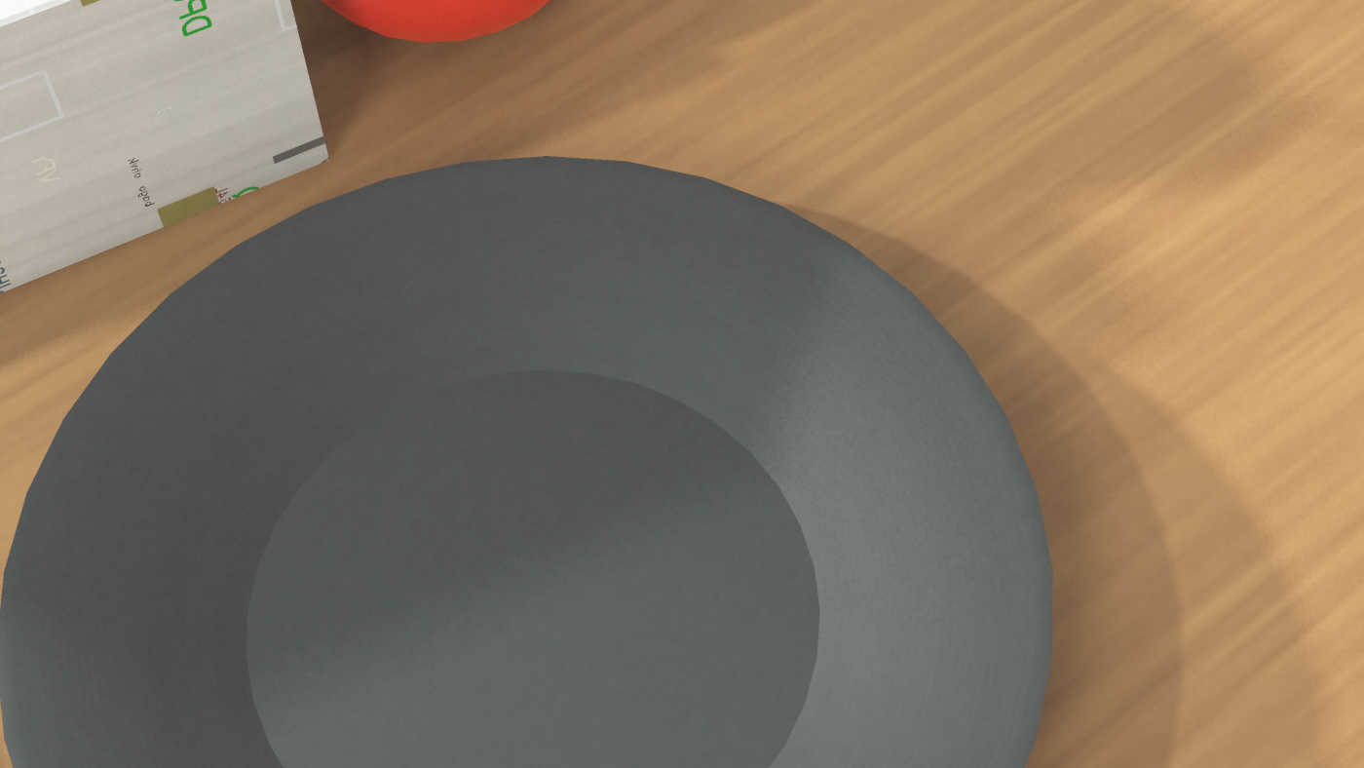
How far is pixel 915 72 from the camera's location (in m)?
0.44

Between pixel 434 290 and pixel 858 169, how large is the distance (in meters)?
0.09

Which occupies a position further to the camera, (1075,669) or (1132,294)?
(1132,294)

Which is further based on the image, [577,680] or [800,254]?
[800,254]

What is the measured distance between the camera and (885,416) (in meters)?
0.38

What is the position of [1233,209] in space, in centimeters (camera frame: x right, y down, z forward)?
(10.8, -3.4, 41.7)

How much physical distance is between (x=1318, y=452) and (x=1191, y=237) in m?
0.05

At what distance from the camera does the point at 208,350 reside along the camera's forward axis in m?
0.38

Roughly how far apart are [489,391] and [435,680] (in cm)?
5.8

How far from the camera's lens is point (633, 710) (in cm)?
35.8

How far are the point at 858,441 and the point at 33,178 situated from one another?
158 millimetres

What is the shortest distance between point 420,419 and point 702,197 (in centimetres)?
6.7

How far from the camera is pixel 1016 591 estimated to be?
35.3 centimetres

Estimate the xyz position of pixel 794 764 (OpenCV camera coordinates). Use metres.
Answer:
(0.019, 0.063, 0.351)

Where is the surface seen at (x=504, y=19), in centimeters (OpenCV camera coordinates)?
(-3.5, -7.2, 41.8)

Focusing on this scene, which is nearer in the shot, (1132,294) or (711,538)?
(711,538)

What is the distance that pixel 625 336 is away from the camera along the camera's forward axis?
1.292 ft

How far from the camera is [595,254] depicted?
0.40 m

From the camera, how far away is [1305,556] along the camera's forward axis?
37.7 centimetres

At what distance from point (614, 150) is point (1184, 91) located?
11.7 cm

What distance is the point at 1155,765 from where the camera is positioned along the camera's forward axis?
0.36 meters
